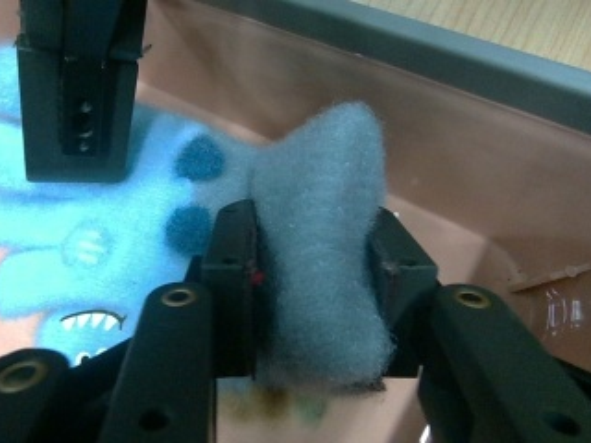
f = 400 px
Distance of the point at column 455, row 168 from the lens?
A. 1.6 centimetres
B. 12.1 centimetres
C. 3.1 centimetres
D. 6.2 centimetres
B
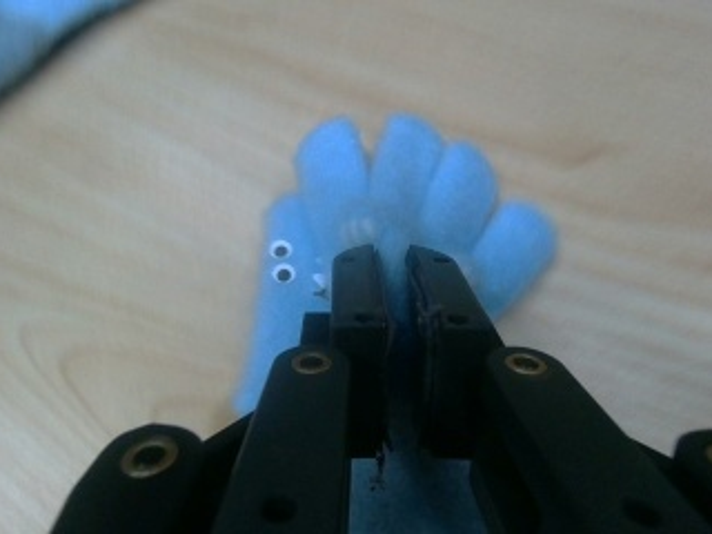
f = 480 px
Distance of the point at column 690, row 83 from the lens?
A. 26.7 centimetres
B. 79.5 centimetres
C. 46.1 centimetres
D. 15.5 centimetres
D
